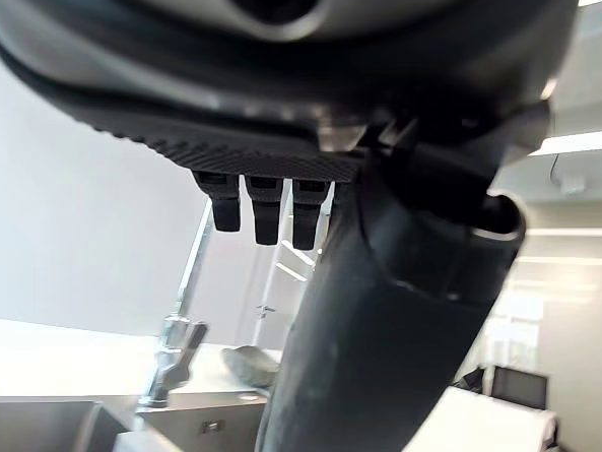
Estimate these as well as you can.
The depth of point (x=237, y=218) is sixteen centimetres.
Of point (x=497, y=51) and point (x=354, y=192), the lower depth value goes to point (x=497, y=51).
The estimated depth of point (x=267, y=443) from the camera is nine centimetres.
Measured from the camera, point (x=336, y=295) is six centimetres away.
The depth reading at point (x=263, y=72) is five centimetres.
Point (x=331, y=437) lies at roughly eight centimetres from the camera.
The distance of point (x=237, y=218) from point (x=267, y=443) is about ten centimetres.
